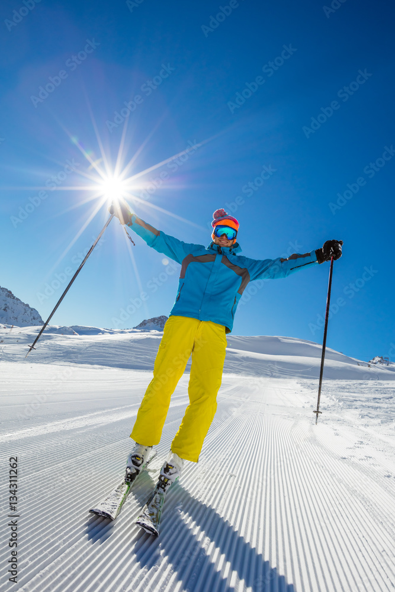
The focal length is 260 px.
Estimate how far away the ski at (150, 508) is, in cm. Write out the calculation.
Endpoints: (165, 493), (144, 530)
Real size ≈ 21.5 cm
Apparent size = √((165 - 144)² + (530 - 493)²) = 43 px
Depth = focal length · real size / apparent size = 260 · 21.5 / 43 = 130.0 cm
